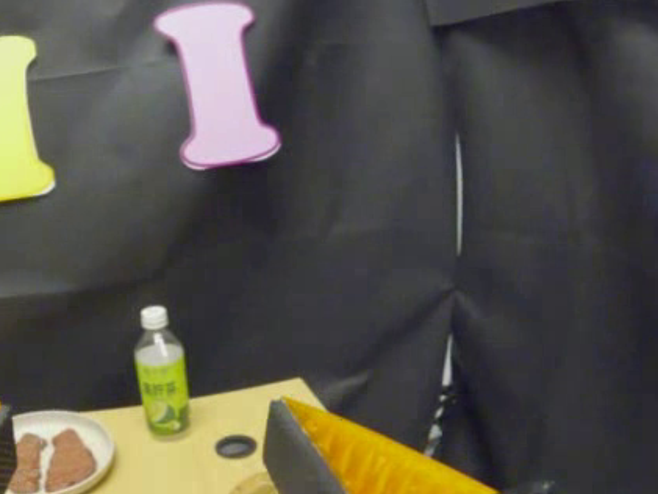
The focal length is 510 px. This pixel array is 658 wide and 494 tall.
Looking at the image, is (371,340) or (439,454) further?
(439,454)

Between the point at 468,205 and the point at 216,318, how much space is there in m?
0.537

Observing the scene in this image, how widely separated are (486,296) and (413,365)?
22.9 centimetres

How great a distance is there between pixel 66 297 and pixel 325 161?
515 millimetres

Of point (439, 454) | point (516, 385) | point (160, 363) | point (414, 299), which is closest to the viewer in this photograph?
point (160, 363)

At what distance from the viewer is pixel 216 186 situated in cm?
79.4

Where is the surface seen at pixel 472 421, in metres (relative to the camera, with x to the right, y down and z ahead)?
(0.355, 0.422, 1.028)

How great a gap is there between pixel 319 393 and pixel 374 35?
30.53 inches

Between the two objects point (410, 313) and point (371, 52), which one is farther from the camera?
point (410, 313)

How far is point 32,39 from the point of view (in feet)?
2.055

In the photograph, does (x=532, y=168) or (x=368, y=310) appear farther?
(x=368, y=310)

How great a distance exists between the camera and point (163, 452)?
58.2 cm

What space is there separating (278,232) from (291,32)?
0.393 metres

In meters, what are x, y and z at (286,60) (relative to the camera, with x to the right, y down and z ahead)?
(-0.053, -0.356, 0.805)

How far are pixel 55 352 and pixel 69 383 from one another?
7.2 centimetres

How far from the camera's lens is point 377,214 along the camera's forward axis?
0.932m

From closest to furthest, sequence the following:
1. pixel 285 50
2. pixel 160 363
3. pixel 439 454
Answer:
pixel 160 363 → pixel 285 50 → pixel 439 454

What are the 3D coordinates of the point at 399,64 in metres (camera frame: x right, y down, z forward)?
(0.157, -0.372, 0.889)

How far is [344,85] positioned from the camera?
86.6 cm

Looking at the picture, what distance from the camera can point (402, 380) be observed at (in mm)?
1049

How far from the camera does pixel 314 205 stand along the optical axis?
883 mm

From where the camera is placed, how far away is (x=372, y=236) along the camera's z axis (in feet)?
3.078

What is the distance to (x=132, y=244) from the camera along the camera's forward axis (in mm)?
750
